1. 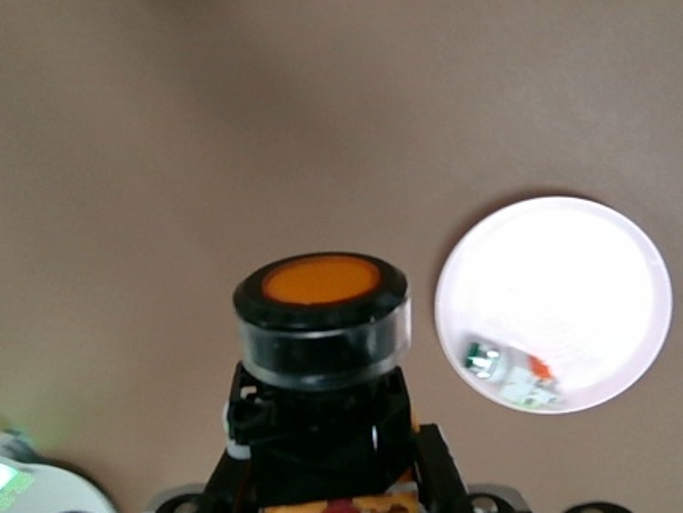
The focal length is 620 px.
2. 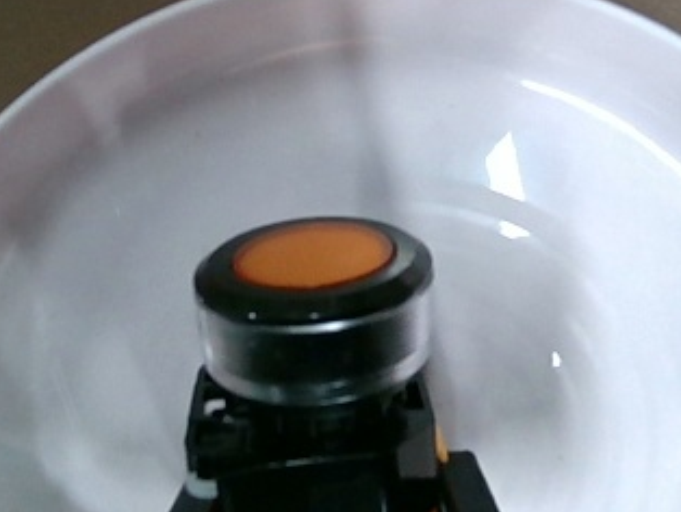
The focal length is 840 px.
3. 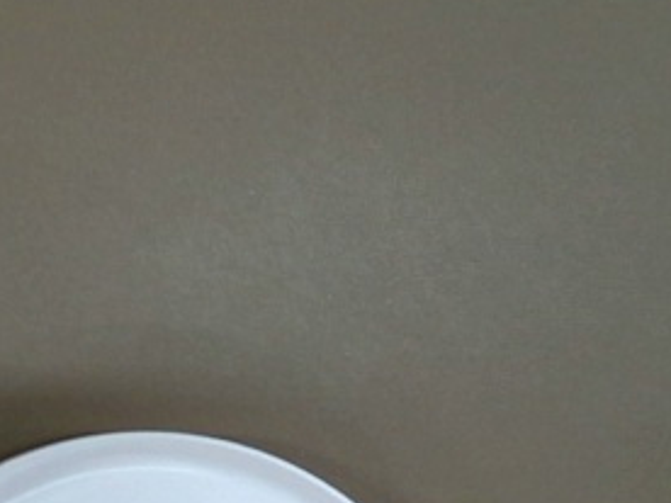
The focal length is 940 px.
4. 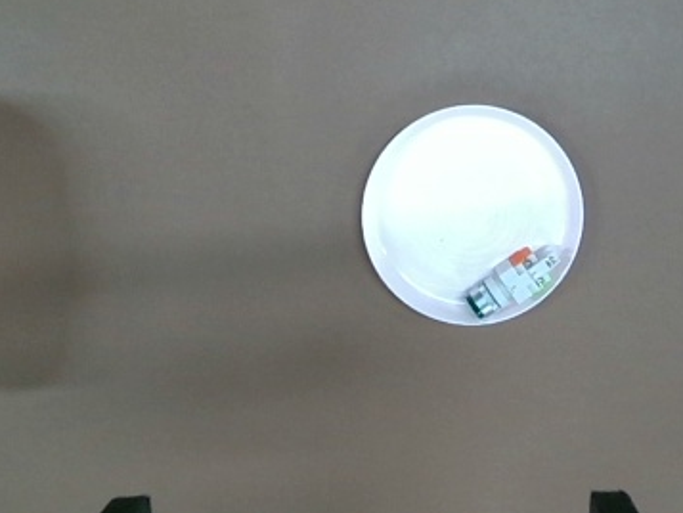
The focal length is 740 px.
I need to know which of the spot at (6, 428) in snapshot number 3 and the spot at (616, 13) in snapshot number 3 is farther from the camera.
The spot at (616, 13) in snapshot number 3
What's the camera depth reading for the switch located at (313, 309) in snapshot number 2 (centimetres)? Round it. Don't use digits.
Twelve centimetres
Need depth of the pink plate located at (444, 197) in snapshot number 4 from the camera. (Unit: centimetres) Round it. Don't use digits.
Sixty-two centimetres
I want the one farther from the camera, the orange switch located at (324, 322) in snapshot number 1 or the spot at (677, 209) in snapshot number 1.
The spot at (677, 209) in snapshot number 1
